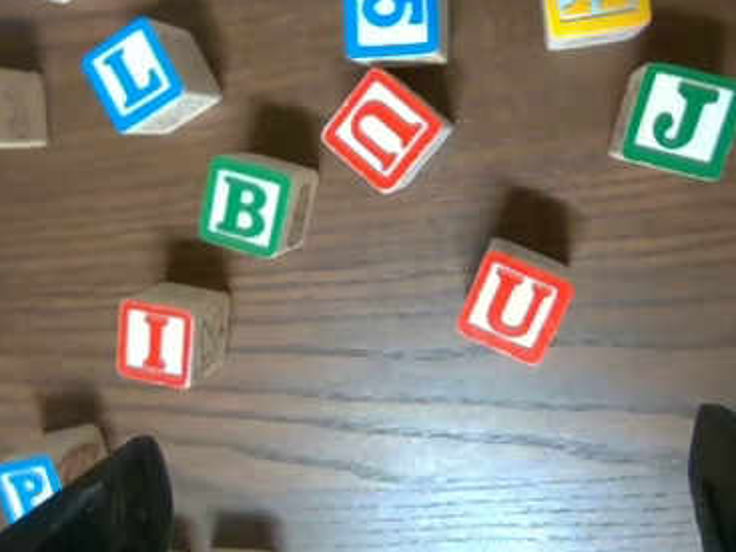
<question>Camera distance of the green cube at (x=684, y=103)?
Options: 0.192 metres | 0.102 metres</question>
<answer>0.192 metres</answer>
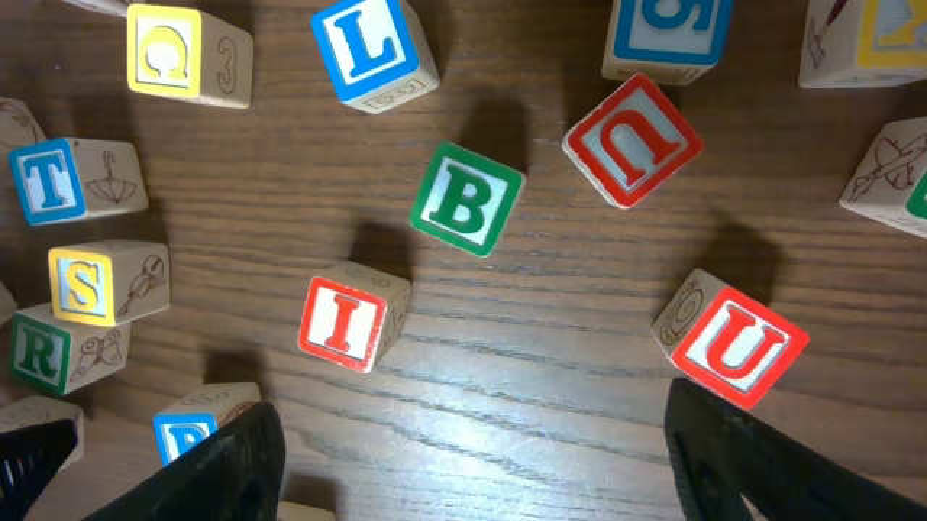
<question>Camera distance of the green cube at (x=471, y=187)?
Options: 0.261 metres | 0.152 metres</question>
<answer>0.152 metres</answer>
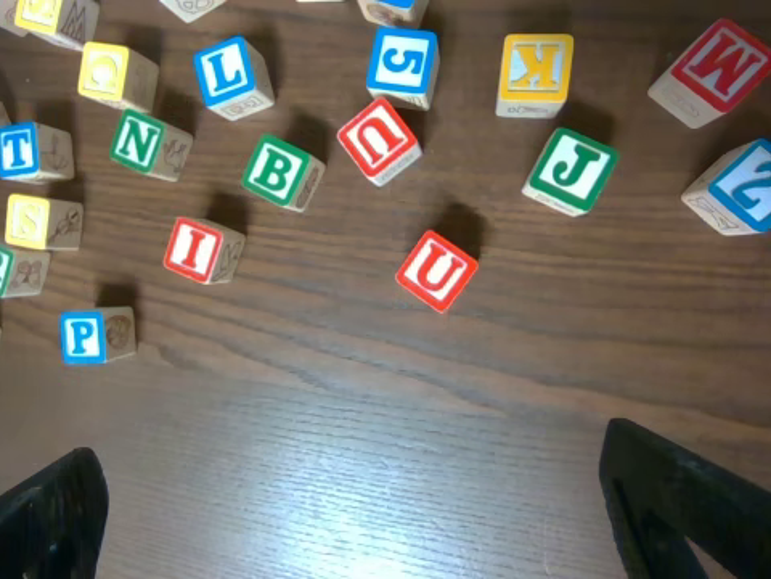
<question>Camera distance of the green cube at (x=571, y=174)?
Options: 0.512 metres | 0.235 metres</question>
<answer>0.235 metres</answer>
